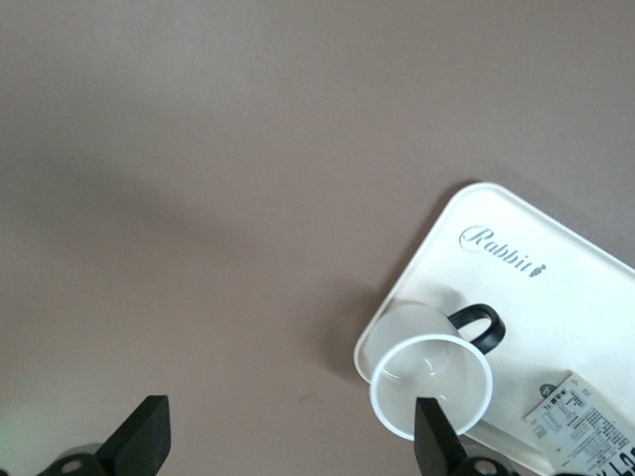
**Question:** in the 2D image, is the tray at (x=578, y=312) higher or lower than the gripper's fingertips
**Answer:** Higher

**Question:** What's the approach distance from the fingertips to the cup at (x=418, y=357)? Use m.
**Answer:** 0.241

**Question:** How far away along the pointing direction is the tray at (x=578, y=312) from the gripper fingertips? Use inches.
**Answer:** 9.3

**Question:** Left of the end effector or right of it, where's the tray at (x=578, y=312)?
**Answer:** right

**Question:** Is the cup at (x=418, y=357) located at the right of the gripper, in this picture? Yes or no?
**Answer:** Yes

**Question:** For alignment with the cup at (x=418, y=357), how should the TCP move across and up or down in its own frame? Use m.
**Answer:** right: 0.108; down: 0.052

